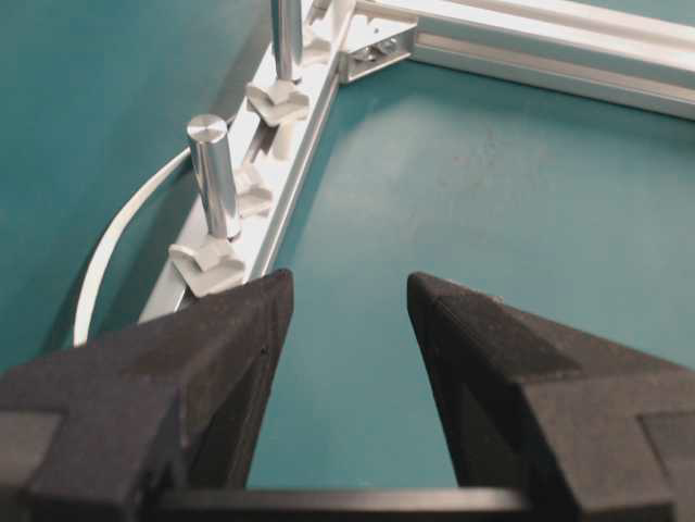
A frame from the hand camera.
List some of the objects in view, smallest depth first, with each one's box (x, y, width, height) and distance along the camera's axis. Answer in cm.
- metal cylindrical peg: [187, 114, 54, 124], 20.5 cm
- aluminum profile rail: [140, 0, 216, 321], 24.7 cm
- metal cylindrical peg: [270, 0, 33, 82], 25.9 cm
- white cable: [74, 148, 116, 198], 26.3 cm
- aluminum profile rail: [370, 0, 325, 120], 31.4 cm
- metal corner bracket: [140, 0, 555, 321], 31.4 cm

